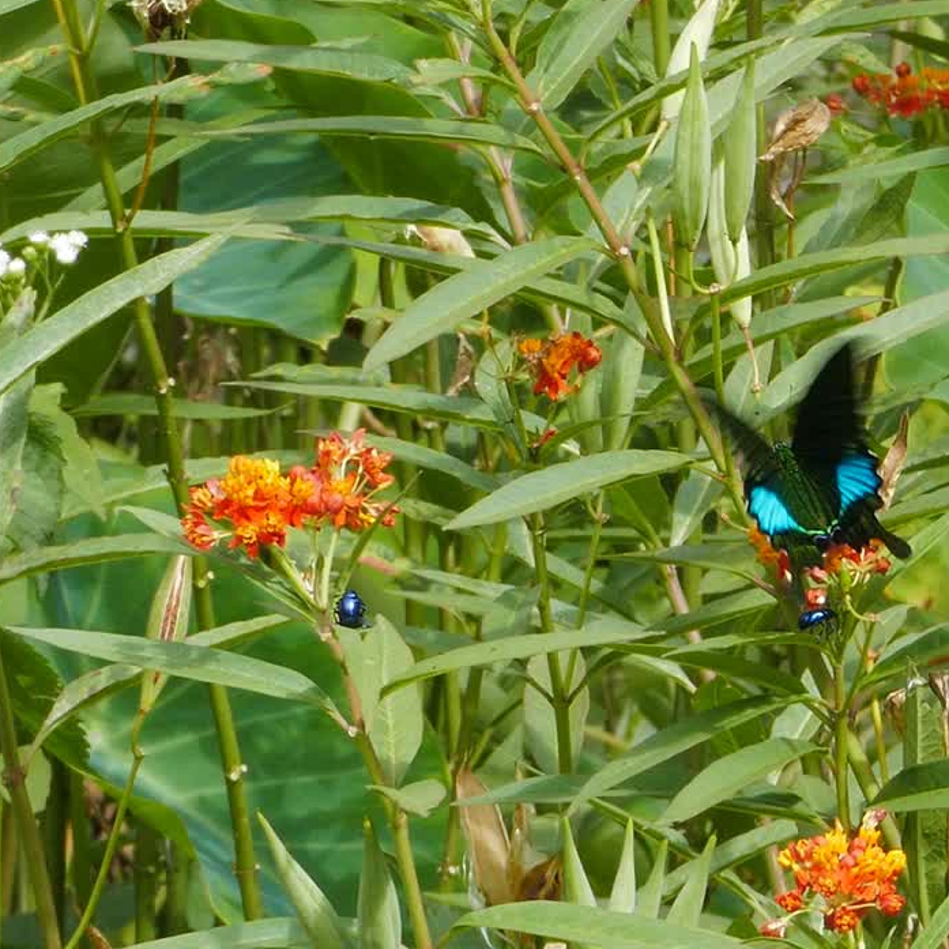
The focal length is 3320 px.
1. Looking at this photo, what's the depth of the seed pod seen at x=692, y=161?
Estimated at 115.7 centimetres.
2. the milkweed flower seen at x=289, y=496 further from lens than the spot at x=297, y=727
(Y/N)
N
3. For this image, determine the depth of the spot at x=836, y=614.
I'd estimate 118.3 centimetres.
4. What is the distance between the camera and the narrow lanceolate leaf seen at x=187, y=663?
About 114.6 centimetres from the camera.
